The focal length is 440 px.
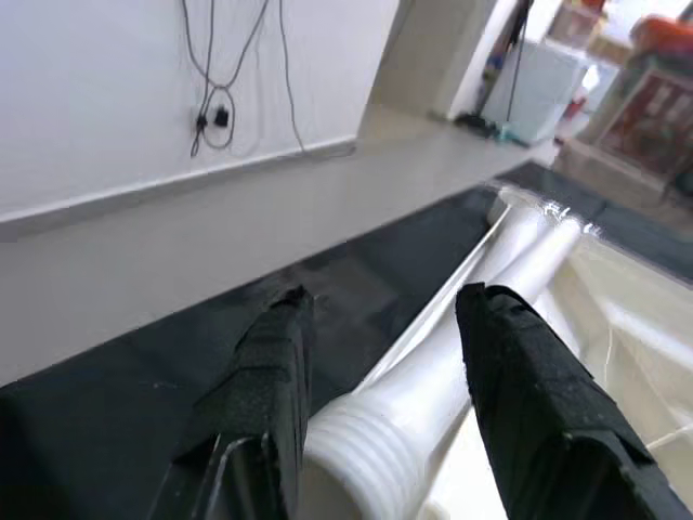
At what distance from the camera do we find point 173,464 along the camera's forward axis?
0.187 feet

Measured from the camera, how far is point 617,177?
101.0 centimetres

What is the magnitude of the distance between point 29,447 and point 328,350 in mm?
153

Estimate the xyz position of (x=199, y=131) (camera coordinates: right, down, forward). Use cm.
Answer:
(-49.9, -43.2, 151.6)

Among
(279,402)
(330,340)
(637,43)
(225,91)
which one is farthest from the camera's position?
(225,91)

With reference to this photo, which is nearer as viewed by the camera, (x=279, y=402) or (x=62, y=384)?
(x=279, y=402)

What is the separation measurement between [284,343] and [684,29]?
1.208 meters

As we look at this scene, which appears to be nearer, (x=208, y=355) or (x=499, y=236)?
(x=208, y=355)

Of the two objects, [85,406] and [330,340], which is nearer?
[85,406]

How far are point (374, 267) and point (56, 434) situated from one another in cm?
24.1

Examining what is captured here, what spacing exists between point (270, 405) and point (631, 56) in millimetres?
1224

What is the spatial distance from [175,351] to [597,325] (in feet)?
0.975

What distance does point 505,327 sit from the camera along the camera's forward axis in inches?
3.09

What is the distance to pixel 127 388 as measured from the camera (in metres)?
0.215

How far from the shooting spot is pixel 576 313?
35.0 centimetres

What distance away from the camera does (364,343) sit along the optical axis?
290 mm

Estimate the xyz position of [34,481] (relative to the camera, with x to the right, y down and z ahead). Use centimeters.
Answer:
(-12.1, 8.8, 17.3)

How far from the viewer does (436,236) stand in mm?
442

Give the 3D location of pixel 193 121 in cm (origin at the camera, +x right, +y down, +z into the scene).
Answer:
(-50.9, -45.5, 147.8)

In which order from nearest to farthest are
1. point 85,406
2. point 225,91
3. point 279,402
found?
point 279,402 → point 85,406 → point 225,91

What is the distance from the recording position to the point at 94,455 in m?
0.186

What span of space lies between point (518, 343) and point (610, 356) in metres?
0.284

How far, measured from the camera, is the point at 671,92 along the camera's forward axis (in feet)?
3.075
